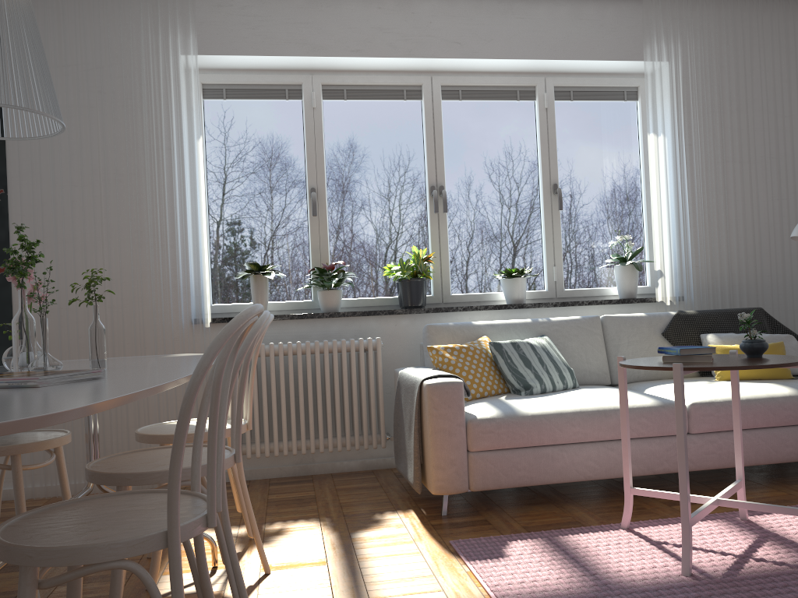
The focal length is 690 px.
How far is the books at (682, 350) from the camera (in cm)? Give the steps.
Edge pixels: (657, 351), (715, 349)
Actual size ≈ 21.2 cm
Apparent size = √((715 − 657)² + (351 − 349)²) = 58 px
Distance from the camera = focal length × actual size / apparent size = 690 × 21.2 / 58 = 252.2 cm
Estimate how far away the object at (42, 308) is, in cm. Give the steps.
Edge pixels: (51, 260), (55, 369)
Actual size ≈ 29.4 cm
Apparent size = √((55 − 51)² + (369 − 260)²) = 109 px
Distance from the camera = focal length × actual size / apparent size = 690 × 29.4 / 109 = 186.1 cm
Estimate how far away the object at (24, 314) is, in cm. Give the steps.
Edge pixels: (33, 267), (7, 367)
Actual size ≈ 31.0 cm
Apparent size = √((33 − 7)² + (367 − 267)²) = 103 px
Distance from the camera = focal length × actual size / apparent size = 690 × 31.0 / 103 = 207.7 cm
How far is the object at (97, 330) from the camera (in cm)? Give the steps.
Edge pixels: (102, 268), (91, 368)
Actual size ≈ 29.2 cm
Apparent size = √((102 − 91)² + (368 − 268)²) = 101 px
Distance from the camera = focal length × actual size / apparent size = 690 × 29.2 / 101 = 199.5 cm
